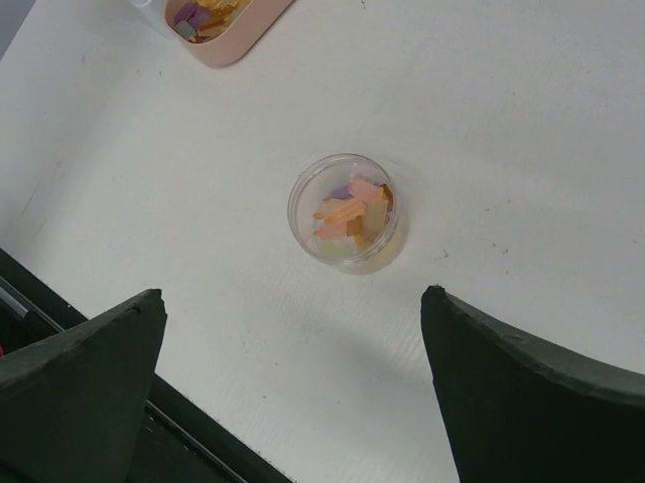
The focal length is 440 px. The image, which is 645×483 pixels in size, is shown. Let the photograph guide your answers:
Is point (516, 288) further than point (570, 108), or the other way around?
point (570, 108)

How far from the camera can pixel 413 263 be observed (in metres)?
0.352

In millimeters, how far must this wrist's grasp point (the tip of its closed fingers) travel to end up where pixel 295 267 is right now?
231

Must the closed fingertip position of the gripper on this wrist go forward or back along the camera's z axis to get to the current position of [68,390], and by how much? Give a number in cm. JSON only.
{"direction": "back", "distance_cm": 6.7}

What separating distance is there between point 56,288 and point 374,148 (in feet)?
1.204

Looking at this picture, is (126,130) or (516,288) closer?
(516,288)

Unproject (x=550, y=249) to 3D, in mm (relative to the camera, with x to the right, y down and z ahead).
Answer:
(166, 6, 326)

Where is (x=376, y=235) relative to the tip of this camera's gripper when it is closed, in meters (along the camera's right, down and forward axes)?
(0.052, -0.023, 0.193)

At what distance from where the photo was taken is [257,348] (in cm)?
37.1

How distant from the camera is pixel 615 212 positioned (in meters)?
0.320

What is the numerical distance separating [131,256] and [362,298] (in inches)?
9.60

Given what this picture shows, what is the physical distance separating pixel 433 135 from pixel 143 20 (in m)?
0.390

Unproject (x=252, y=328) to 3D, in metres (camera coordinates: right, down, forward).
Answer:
(-0.062, 0.076, 0.377)

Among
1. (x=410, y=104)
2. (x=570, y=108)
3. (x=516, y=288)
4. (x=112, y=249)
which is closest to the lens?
(x=516, y=288)

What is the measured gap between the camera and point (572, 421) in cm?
7.0

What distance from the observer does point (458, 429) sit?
0.117 m

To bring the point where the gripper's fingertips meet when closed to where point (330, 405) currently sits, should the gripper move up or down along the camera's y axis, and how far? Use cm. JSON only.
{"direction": "down", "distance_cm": 11.0}

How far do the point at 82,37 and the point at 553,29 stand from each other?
0.543m

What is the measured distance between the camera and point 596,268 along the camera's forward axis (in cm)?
31.5

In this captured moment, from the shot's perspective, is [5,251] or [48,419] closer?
[48,419]

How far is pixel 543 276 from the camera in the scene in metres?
0.323

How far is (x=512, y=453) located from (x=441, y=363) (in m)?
0.040

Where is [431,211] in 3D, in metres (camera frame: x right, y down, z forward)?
(0.088, -0.024, 0.358)

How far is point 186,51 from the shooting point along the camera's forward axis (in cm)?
48.5

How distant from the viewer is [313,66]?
42.8 centimetres

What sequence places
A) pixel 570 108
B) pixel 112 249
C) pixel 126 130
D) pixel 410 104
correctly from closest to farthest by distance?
pixel 570 108 < pixel 410 104 < pixel 112 249 < pixel 126 130

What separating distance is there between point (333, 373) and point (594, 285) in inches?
7.80
